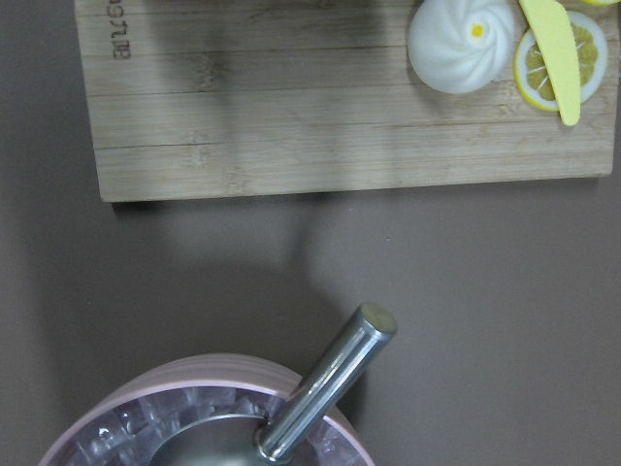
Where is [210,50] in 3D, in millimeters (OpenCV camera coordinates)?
(-59, -105, 261)

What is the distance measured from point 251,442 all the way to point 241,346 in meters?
0.100

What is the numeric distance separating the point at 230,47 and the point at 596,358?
335 mm

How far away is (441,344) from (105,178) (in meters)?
0.251

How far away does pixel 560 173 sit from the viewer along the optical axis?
288 millimetres

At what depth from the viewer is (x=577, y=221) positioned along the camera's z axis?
0.308 meters

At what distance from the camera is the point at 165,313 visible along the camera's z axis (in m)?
0.306

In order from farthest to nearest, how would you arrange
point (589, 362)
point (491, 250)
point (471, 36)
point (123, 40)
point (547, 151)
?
point (589, 362) → point (491, 250) → point (547, 151) → point (123, 40) → point (471, 36)

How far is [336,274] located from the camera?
0.307 m

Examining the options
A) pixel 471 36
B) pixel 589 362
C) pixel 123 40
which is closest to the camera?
pixel 471 36

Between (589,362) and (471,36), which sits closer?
(471,36)

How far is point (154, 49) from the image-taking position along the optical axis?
0.849 ft

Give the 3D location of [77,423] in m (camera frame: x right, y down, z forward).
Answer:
(-0.113, 0.093, 0.216)

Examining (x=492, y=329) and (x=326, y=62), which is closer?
(x=326, y=62)

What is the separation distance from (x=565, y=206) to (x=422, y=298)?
0.377 feet

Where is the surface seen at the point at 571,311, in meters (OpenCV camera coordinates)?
(0.187, 0.057, 0.322)

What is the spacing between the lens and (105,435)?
22.9cm

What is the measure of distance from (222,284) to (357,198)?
10.8 cm

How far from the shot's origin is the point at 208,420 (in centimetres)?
23.4

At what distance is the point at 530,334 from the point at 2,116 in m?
0.380

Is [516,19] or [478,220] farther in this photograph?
[478,220]

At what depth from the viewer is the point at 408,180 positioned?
11.15 inches

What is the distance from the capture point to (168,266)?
0.299 meters
